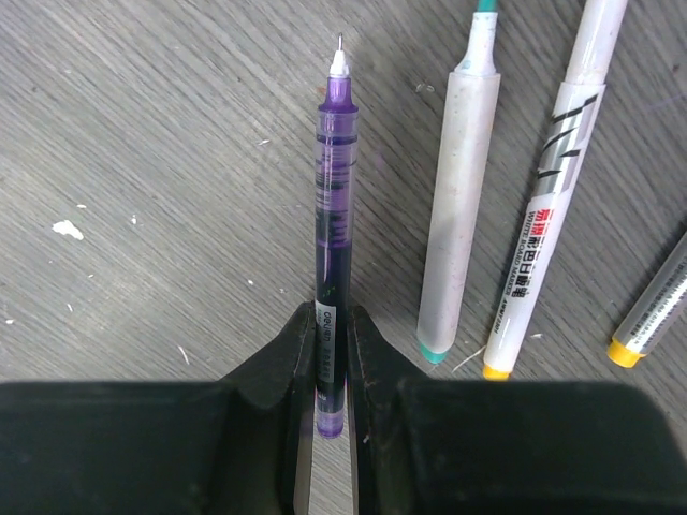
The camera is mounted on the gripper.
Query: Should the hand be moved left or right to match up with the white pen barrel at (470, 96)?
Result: Right.
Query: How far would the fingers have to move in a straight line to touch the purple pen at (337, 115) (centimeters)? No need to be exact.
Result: About 8cm.
